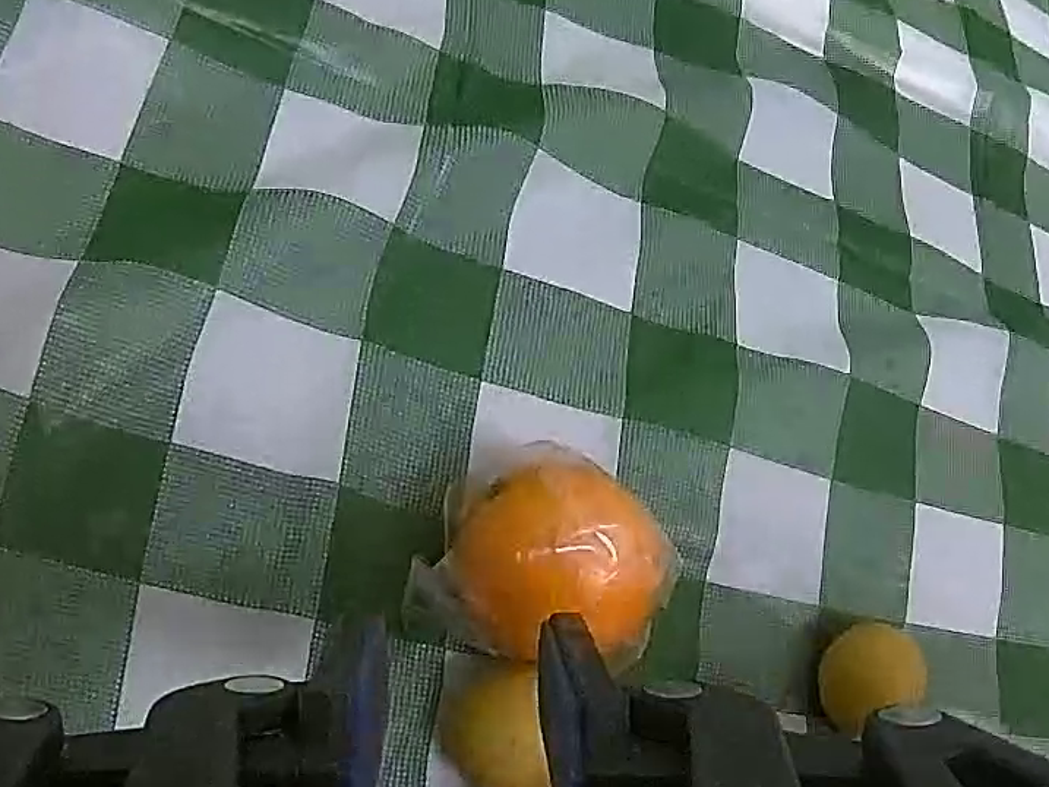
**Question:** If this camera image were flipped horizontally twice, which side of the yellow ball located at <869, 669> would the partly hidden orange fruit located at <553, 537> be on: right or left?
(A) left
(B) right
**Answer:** A

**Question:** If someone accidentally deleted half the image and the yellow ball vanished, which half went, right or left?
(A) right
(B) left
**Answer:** A

